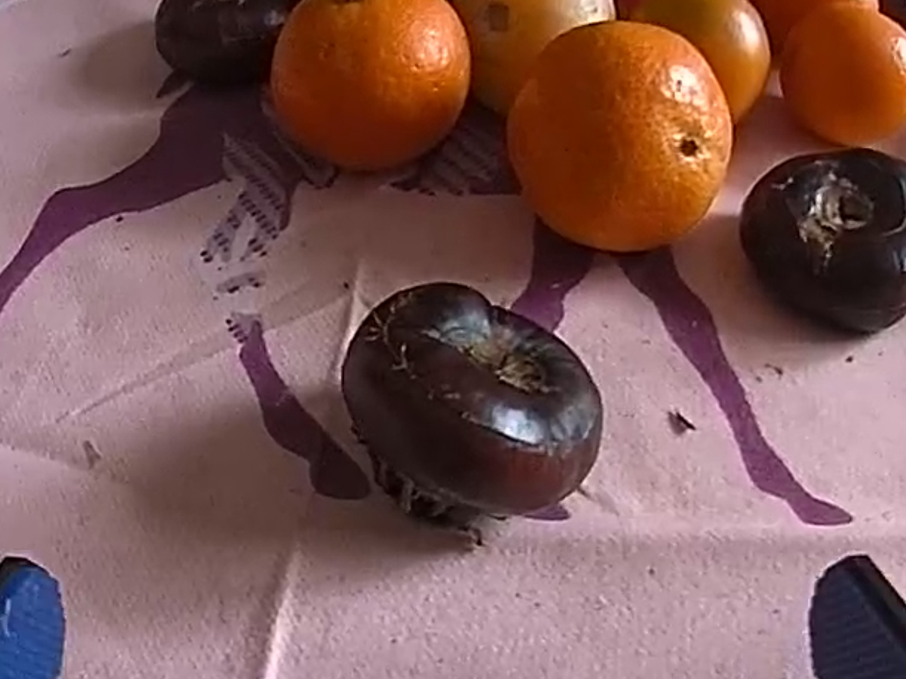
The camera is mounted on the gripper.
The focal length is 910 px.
quick one: does the big orange near (614,138) move right or left to get to the dark purple fruit near (220,18)? Answer in JSON.

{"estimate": "left"}

Is the measured width of the big orange near (614,138) above 2 cm? Answer in JSON.

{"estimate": true}

Answer up or down. In the frame, which way is the big orange near (614,138) from the dark purple fruit near (220,18)? Answer in JSON.

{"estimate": "down"}

